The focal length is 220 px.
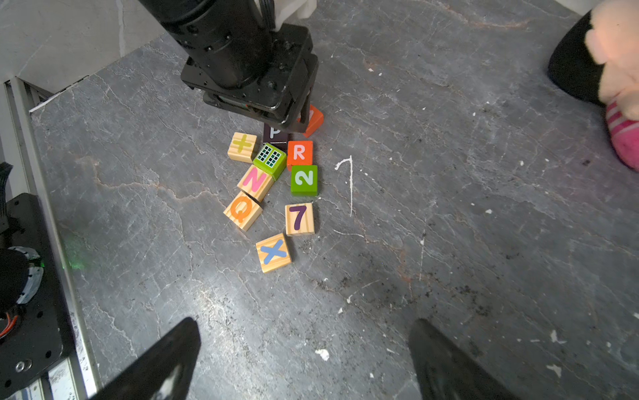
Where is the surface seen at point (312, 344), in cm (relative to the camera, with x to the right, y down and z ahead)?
(0.5, 12.7, 21.1)

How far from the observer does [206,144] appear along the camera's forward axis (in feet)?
0.945

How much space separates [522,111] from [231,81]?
32.9cm

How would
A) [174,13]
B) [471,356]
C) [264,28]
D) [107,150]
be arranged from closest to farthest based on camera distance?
1. [174,13]
2. [264,28]
3. [471,356]
4. [107,150]

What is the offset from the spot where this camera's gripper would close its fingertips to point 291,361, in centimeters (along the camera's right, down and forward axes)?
(-1.6, 8.9, 11.3)

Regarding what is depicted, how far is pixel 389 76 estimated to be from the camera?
0.298 meters

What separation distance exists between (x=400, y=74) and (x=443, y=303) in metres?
0.262

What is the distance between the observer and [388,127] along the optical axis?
0.901 feet

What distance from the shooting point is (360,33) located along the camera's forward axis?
1.072 feet

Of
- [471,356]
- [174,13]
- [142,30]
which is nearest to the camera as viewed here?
[174,13]

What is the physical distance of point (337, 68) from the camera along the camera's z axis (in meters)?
0.310

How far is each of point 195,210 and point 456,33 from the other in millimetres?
411

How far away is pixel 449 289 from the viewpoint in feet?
0.707

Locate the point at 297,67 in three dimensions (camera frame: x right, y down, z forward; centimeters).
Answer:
(-0.8, -9.3, 16.9)

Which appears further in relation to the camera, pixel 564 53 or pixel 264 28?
pixel 564 53

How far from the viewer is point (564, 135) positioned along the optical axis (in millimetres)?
253

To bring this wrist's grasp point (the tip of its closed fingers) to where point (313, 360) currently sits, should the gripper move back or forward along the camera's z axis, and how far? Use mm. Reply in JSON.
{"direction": "forward", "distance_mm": 112}

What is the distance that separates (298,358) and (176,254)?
16.3 cm

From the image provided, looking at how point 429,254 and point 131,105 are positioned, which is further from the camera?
point 131,105

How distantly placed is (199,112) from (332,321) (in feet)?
0.964

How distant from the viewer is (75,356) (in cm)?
22.5

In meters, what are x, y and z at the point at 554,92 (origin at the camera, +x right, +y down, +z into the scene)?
(0.299, -0.120, 0.270)

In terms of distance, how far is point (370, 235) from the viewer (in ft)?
0.777

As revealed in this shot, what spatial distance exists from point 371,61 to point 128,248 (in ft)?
1.229

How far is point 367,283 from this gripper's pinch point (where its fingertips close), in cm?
14.3

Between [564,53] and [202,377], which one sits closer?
[202,377]

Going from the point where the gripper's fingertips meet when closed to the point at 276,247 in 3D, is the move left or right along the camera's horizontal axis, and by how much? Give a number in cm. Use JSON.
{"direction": "left", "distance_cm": 3.2}
